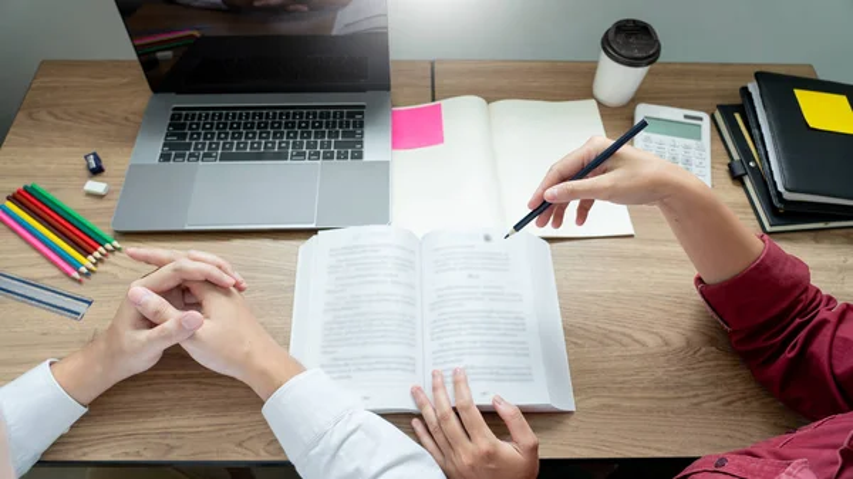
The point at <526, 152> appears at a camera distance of 1121 millimeters.
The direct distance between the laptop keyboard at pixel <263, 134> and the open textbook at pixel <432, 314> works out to 350 millimeters.
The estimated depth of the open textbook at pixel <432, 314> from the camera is 949 millimeters.
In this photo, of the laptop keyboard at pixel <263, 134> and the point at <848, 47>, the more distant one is the point at <848, 47>.
